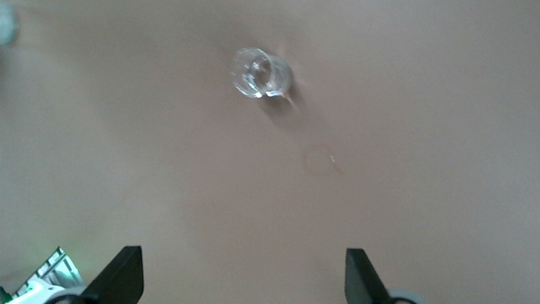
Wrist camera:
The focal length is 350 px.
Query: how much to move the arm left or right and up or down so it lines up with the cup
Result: 3 mm right, 96 mm up
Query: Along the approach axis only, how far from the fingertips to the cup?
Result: 259 mm
